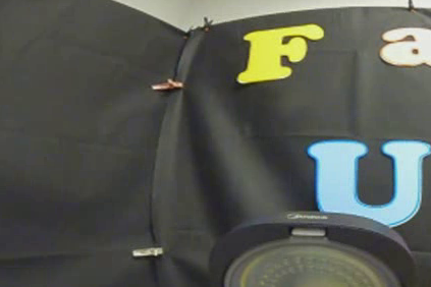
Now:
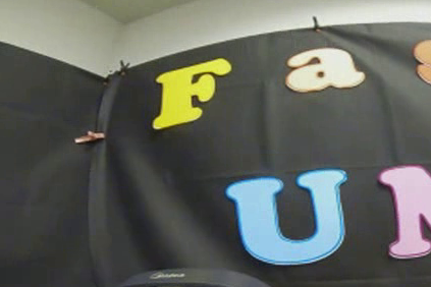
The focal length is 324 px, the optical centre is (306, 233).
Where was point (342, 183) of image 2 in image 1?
[426, 156]
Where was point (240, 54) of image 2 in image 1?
[334, 22]
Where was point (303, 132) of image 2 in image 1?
[392, 103]
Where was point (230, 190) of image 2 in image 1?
[312, 149]
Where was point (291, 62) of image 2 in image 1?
[386, 36]
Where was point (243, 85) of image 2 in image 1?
[335, 52]
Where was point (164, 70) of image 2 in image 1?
[252, 29]
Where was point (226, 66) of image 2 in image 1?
[319, 32]
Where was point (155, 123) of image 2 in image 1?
[240, 78]
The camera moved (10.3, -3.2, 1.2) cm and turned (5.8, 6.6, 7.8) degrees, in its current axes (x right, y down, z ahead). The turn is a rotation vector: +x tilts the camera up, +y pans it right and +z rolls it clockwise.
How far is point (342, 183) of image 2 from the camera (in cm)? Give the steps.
Match in image 1: (426, 156)
Lens distortion: too large to triangulate
Depth: about 86.1 cm
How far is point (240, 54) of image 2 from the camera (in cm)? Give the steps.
Match in image 1: (334, 22)
Lens distortion: too large to triangulate
Depth: about 94.4 cm
